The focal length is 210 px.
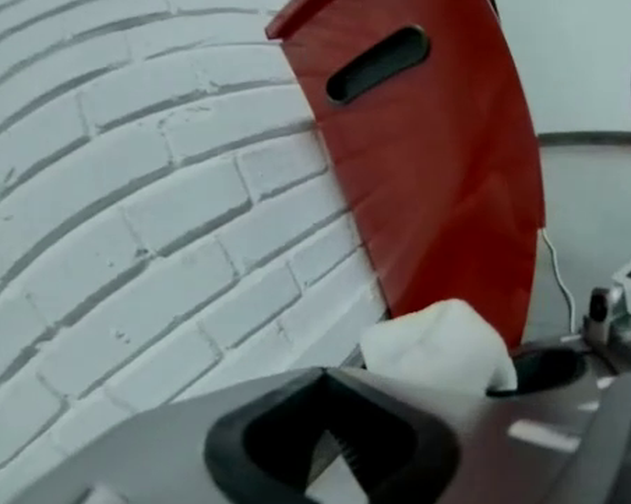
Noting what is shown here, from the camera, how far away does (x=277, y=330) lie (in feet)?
0.851

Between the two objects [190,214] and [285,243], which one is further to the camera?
[285,243]

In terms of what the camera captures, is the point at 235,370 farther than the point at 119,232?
Yes

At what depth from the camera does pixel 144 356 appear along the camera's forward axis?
164 millimetres

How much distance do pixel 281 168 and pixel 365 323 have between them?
0.948 ft

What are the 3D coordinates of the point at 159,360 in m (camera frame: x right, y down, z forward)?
(-0.164, 0.112, 0.173)

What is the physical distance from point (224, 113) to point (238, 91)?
0.035m

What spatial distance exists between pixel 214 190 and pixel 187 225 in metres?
0.045

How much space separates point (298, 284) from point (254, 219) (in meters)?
0.102

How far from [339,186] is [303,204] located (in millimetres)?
74

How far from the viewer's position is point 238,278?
22.7 cm

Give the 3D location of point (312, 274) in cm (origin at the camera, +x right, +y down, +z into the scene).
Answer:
(-0.5, 3.1, 29.1)

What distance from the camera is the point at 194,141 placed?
18.4 centimetres

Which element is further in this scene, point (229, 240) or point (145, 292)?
point (229, 240)

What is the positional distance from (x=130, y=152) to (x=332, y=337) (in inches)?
13.65

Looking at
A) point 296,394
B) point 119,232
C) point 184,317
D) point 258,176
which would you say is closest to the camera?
point 296,394

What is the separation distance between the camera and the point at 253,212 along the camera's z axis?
23.4 centimetres

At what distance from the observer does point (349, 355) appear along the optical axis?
339 mm

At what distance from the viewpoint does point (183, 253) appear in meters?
0.189

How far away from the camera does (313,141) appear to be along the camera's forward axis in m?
0.278

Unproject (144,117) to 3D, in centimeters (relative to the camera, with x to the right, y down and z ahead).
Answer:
(-15.9, -12.9, 14.7)

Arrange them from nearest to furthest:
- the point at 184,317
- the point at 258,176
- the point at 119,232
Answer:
1. the point at 119,232
2. the point at 184,317
3. the point at 258,176

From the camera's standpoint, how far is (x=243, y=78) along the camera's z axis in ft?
0.663
